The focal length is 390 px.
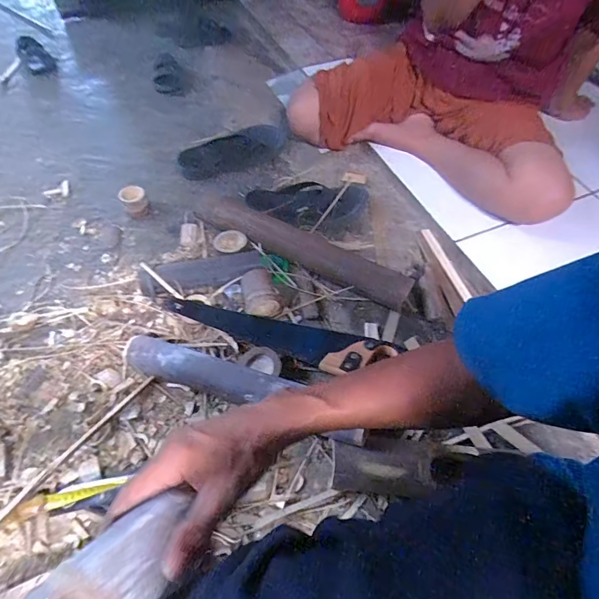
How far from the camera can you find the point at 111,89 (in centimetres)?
113.8

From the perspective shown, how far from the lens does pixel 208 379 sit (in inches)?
24.48

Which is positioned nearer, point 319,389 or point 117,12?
point 319,389

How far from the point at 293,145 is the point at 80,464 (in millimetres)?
829

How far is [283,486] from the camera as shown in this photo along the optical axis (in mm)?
616

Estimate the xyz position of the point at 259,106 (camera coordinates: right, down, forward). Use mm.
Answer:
(-113, -540, 1100)

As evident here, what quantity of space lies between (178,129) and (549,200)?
95.1 cm

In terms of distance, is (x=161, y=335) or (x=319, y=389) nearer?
(x=319, y=389)

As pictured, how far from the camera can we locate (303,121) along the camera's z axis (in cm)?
95.9

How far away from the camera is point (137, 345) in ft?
2.222

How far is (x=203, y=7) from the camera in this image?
3.783 ft

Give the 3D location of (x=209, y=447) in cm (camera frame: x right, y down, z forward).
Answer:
(-7.2, 11.9, 31.6)

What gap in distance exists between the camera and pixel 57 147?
3.343ft

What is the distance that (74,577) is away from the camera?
25.4cm

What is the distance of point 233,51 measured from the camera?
3.938 ft

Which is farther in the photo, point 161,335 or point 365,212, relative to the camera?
point 365,212

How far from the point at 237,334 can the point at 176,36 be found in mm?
971

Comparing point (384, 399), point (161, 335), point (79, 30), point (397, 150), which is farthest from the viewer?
point (79, 30)

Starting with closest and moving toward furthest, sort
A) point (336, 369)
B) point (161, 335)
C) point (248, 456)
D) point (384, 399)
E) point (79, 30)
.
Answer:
point (248, 456), point (384, 399), point (336, 369), point (161, 335), point (79, 30)

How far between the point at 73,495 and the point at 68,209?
0.621 m

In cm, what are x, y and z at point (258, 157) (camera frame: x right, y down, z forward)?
(-10.1, -35.2, 97.3)

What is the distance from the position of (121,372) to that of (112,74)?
0.956 m

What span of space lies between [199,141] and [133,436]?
753mm
